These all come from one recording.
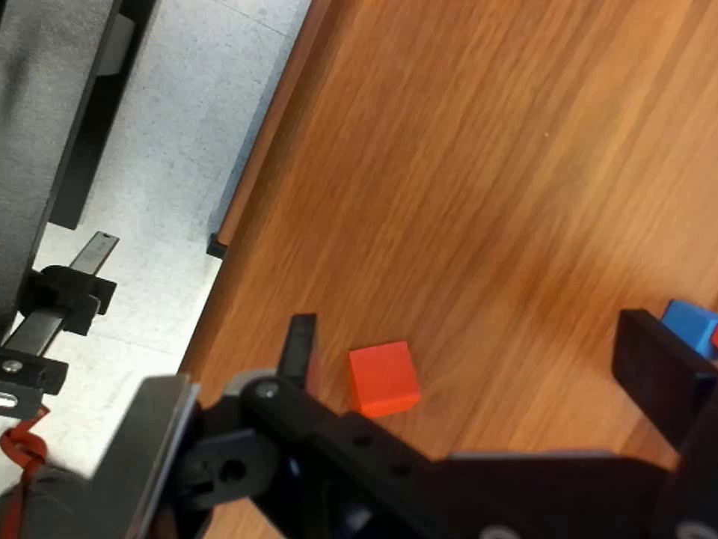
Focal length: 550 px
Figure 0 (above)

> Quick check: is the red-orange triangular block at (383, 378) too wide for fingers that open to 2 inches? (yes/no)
no
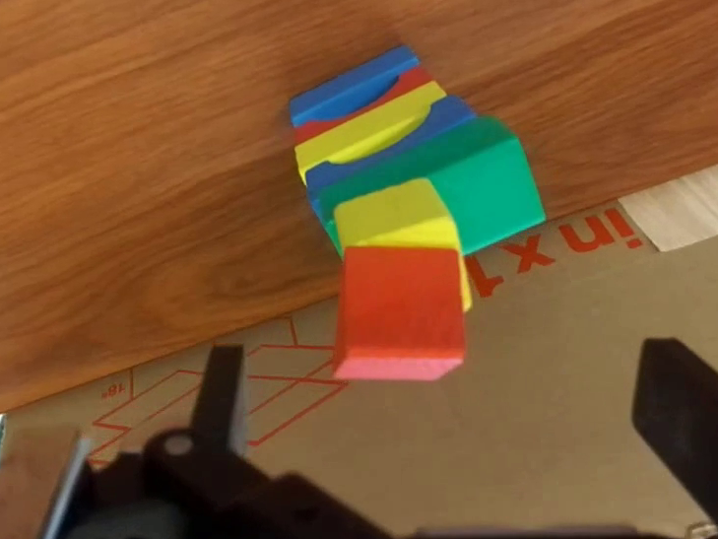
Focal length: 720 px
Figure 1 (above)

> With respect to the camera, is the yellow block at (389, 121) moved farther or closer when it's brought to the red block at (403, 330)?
closer
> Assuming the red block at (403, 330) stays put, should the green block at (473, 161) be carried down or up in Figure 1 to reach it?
down
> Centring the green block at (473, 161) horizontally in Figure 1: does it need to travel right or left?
left
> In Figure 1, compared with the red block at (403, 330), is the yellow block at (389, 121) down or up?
up
